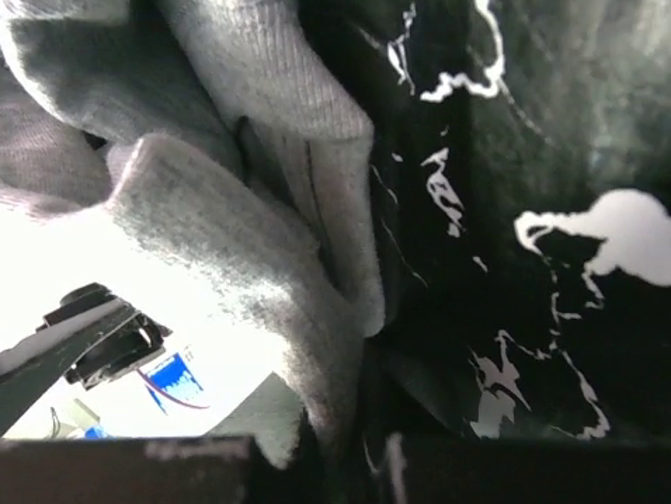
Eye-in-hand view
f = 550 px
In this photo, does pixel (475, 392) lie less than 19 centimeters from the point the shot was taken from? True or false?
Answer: true
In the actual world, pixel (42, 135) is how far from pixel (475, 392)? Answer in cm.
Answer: around 8.6 centimeters
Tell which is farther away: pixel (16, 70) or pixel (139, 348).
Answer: pixel (139, 348)
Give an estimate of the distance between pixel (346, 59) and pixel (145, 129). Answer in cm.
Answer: around 3.3 centimeters
